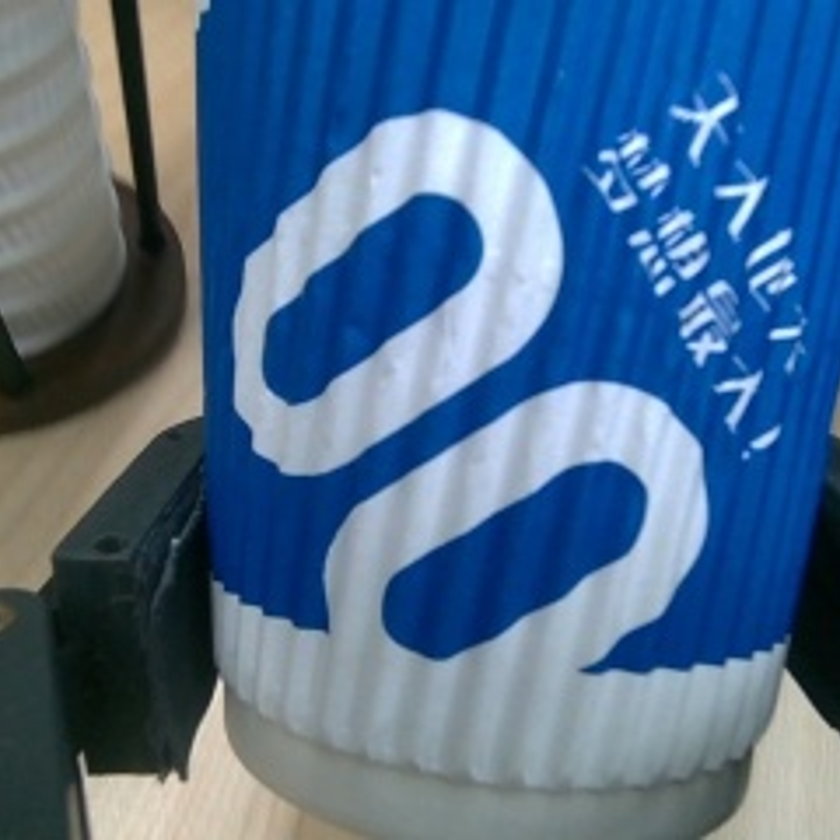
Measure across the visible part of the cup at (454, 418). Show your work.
True span: about 5.3 cm
Edges: (208, 418), (827, 418)
Span in the image = 827 - 208 = 619 px
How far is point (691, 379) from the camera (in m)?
0.056
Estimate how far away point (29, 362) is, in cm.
20.3
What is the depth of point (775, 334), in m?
0.056
